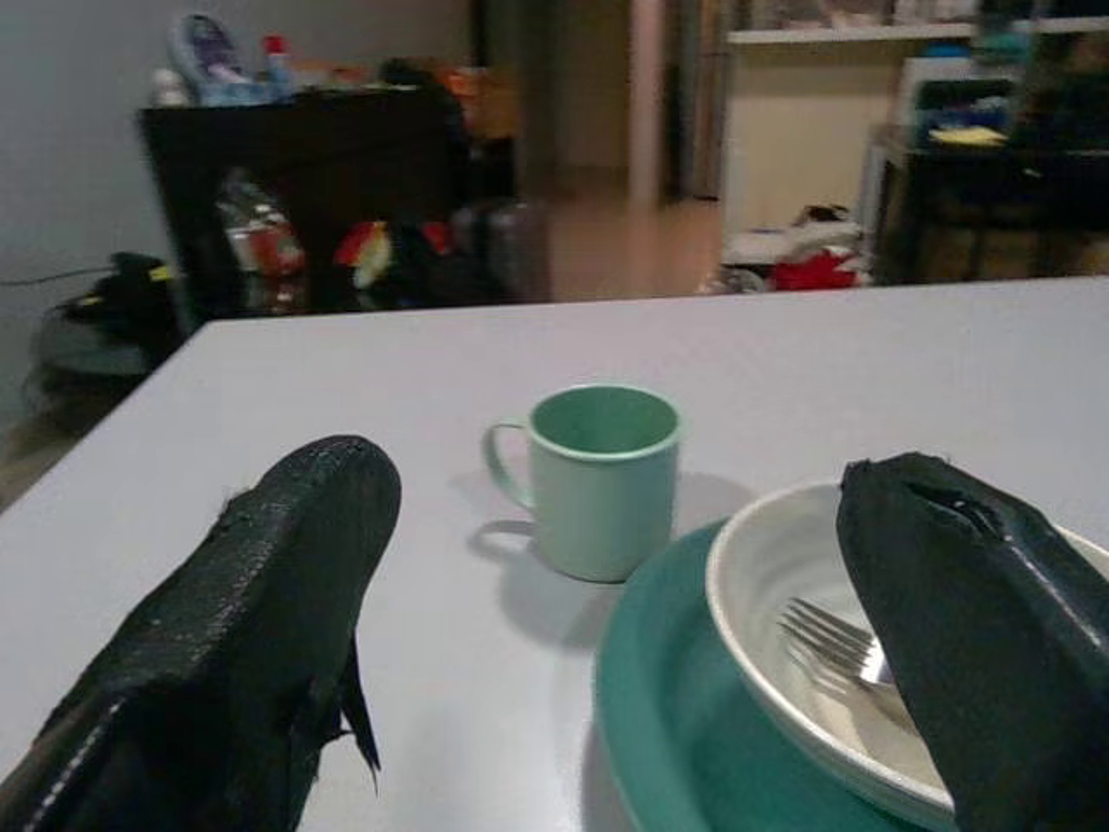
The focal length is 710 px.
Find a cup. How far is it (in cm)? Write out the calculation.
Position in the image: (610, 519)
Edges: (534, 515), (678, 439)
Apparent span = sqrt((678 - 534)**2 + (515 - 439)**2) = 163 px
True span ~ 8.2 cm
Depth = focal length * true span / apparent span = 710 * 8.2 / 163 = 35.7 cm
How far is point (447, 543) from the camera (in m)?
0.385
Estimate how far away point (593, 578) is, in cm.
35.2
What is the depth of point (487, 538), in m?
0.388
